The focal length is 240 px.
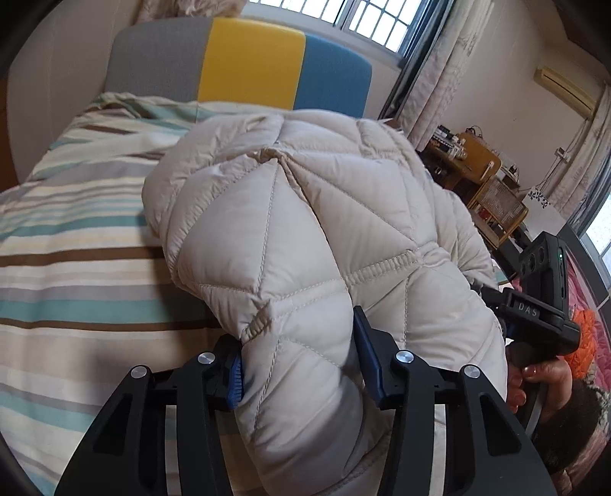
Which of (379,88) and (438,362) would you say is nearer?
(438,362)

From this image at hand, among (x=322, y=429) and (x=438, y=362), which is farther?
(x=438, y=362)

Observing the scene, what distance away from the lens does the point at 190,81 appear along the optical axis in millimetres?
585

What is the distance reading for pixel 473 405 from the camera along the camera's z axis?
0.047m

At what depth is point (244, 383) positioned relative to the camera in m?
0.081

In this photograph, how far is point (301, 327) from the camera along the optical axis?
9.0 centimetres

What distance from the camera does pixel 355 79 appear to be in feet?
2.808

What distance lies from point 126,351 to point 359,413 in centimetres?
17.8

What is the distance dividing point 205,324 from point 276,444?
0.446ft

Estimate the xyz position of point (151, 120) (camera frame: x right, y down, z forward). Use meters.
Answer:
(-0.431, -0.378, 0.472)

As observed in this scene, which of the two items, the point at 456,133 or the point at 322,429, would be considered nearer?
the point at 322,429

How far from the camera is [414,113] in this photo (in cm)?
114.2

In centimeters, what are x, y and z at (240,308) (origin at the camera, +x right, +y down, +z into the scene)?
(-2.7, 2.1, 9.1)

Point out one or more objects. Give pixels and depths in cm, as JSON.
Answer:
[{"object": "headboard", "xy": [248, 65], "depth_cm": 63.8}, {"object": "cluttered wooden cabinet", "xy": [481, 168], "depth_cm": 145.6}, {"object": "cream quilted puffer jacket", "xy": [306, 214], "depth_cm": 11.8}]

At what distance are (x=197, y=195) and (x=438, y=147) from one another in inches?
68.64

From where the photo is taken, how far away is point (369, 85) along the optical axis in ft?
2.971

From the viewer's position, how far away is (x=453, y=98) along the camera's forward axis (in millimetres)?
1309

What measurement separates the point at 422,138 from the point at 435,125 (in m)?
0.140
